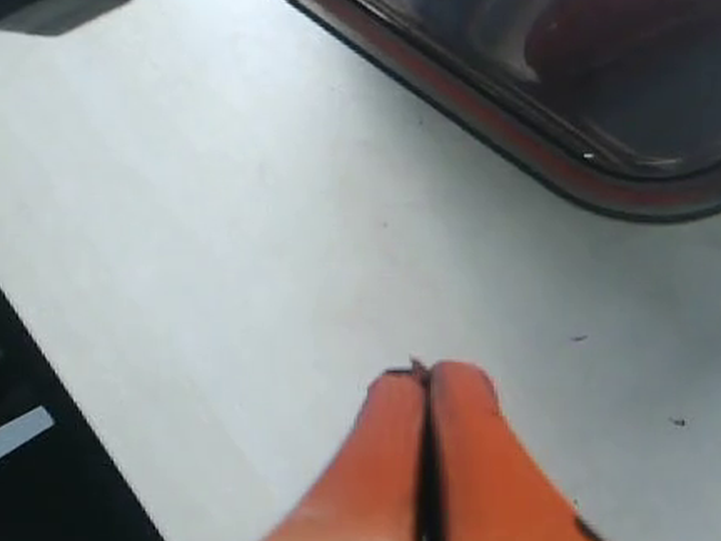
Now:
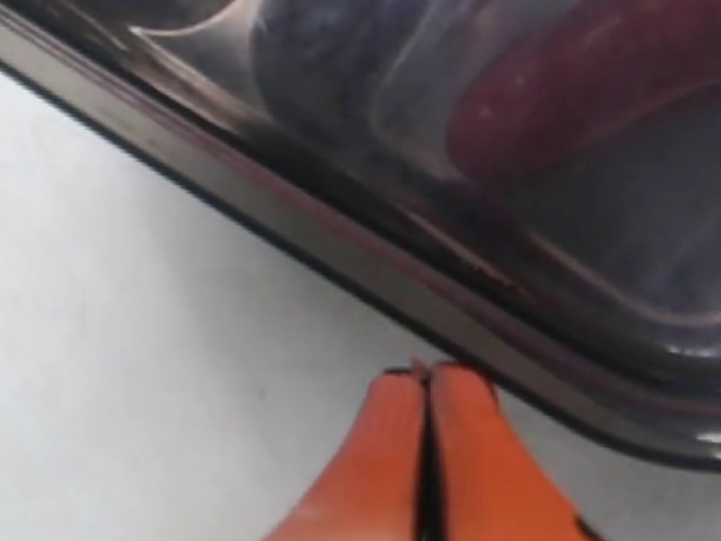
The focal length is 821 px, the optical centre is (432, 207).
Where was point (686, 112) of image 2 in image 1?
[695, 38]
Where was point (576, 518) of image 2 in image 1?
on the gripper
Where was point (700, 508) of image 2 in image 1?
[685, 305]
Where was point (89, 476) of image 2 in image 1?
[261, 279]
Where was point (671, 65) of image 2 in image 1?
[683, 1]
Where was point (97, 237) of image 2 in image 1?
[273, 116]
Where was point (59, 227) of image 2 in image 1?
[246, 109]
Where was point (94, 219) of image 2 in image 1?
[272, 104]
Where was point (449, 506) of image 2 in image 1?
on the gripper
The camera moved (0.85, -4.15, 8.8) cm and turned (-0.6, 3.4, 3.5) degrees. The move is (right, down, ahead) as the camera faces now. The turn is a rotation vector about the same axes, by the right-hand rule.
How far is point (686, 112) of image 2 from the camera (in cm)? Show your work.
Same point in image 1: (695, 38)
Lens distortion: small
Corrected for the turn = (695, 38) rotated by (0.6, -3.4, -3.5) degrees = (632, 18)
Shift in y = 18 - 112 = -94 px
Pixels from centre = 18 - 207 = -189 px
Depth = (focal length * move down - pixels from centre * move ahead) / shift = (821 * (-4.15) - (-189) * 8.8) / (-94) = (-3407.15 - (-1663.2)) / (-94) = -1743.95 / (-94) = 18.6 cm
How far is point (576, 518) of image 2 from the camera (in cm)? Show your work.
Same point in image 1: it moves with the camera, so can't triangulate
Depth: about 7.9 cm
